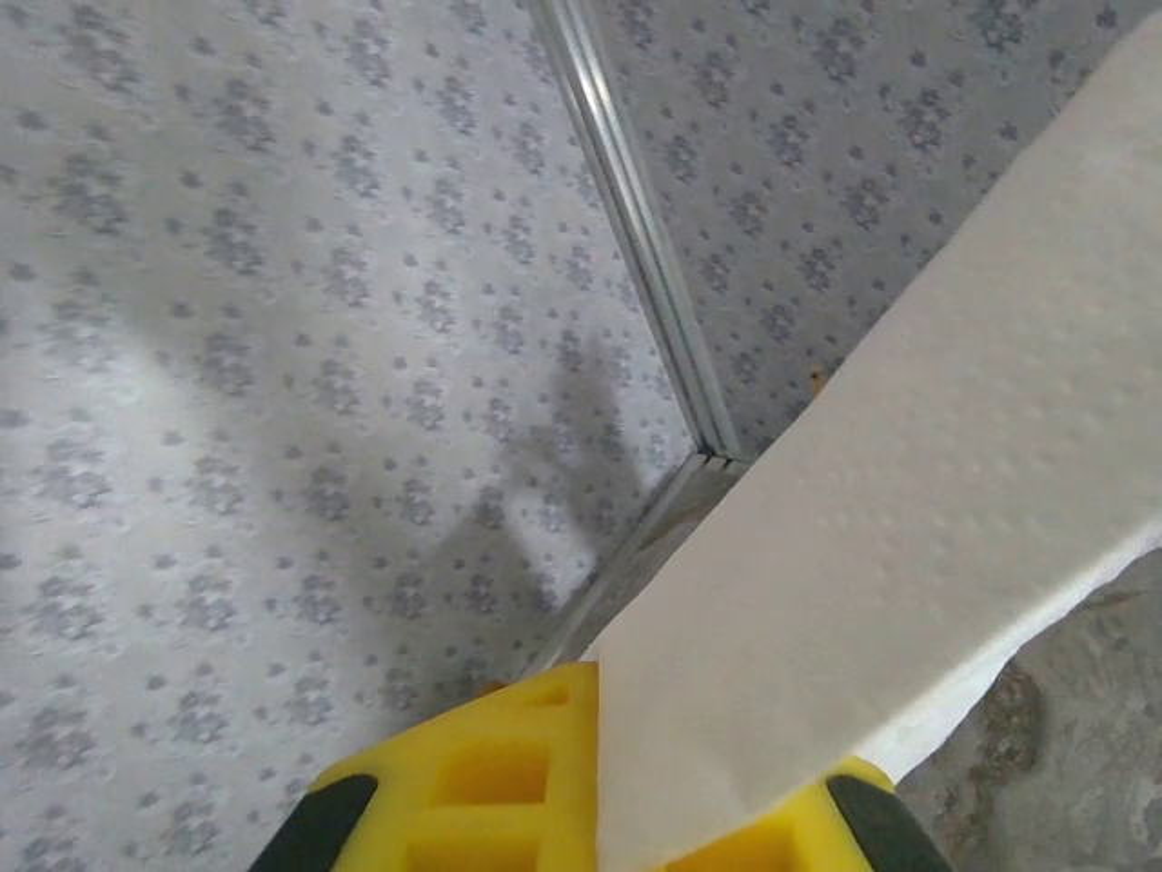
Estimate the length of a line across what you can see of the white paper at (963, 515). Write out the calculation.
Physical size ≈ 2.6 cm
Edges: (823, 392), (1069, 608)
Size in pixels = sqrt((1069 - 823)^2 + (608 - 392)^2) = 327 px
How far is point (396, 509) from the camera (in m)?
0.626
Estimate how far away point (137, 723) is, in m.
0.492
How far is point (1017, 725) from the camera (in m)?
0.526
